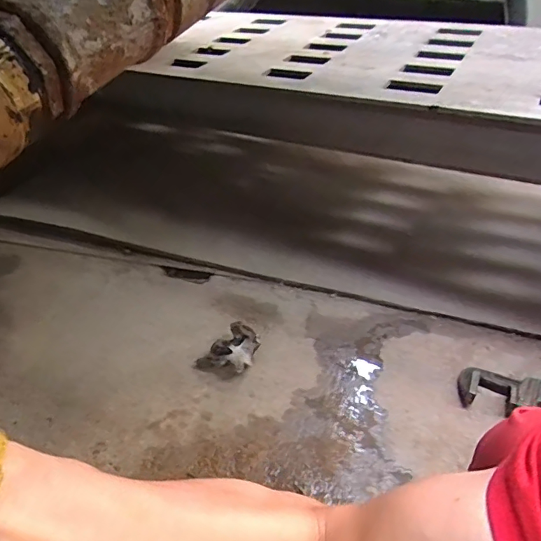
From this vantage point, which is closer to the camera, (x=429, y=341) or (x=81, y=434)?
(x=81, y=434)

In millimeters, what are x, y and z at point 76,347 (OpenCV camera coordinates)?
(-385, 152, 919)

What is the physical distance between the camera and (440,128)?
880 millimetres

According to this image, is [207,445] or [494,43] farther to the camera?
[494,43]

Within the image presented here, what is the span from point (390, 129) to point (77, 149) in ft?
2.838

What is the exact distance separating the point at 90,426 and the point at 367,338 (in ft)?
1.803

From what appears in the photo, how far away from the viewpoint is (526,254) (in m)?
1.159

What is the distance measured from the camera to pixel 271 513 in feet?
0.919

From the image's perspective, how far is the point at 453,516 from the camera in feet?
0.775

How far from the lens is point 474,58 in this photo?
107.1cm

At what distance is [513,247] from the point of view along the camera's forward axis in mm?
1175

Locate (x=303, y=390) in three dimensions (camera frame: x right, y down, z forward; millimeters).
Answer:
(62, 223, 862)

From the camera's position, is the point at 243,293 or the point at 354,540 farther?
the point at 243,293

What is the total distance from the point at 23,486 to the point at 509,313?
40.41 inches

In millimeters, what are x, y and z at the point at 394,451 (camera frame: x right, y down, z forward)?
(207, 302, 774)

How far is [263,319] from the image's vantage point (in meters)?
0.985

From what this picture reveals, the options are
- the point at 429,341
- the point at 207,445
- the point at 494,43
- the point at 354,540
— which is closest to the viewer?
the point at 354,540

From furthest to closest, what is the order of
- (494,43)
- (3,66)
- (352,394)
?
(494,43) > (352,394) > (3,66)

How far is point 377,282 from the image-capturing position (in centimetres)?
106.9

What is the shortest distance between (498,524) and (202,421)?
64.2cm

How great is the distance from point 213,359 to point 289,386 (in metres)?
0.152

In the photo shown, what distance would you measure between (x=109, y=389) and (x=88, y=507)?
69.3 cm

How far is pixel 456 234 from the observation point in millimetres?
1191
